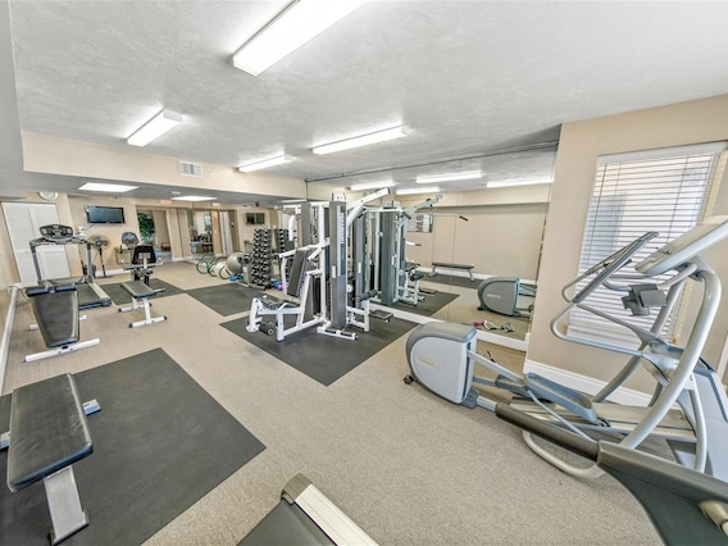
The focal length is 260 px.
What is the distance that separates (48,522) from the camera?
4.50 feet

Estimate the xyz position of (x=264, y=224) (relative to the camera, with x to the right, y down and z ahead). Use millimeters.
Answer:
(-4055, -1939, 10517)

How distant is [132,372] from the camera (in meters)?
2.70

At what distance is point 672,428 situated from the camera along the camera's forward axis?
1.73m

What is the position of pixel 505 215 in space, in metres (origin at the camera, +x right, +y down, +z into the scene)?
(2.27, -0.92, 4.31)

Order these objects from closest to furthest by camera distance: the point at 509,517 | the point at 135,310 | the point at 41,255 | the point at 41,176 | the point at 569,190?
the point at 509,517
the point at 569,190
the point at 41,176
the point at 135,310
the point at 41,255

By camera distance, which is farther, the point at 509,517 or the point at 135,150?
the point at 135,150

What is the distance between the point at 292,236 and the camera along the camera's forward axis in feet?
15.1

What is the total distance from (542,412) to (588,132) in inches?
94.2

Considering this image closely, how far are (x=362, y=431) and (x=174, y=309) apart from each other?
4299 millimetres

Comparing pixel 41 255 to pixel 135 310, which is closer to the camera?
pixel 135 310

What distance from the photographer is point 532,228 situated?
12.5ft

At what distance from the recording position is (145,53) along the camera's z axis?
1.51 metres

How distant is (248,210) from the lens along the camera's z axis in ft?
32.5

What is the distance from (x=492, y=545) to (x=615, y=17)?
2.63 metres

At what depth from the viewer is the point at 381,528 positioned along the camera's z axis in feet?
4.61

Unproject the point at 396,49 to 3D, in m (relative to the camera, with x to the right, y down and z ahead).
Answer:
(0.18, -1.28, 1.51)

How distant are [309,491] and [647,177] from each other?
131 inches

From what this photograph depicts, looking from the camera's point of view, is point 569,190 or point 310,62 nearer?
point 310,62

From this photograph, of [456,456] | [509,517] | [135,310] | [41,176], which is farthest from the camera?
[135,310]

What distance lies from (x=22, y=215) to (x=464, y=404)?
30.4 ft

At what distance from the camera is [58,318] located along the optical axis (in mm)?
2976

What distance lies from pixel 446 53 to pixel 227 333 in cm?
391
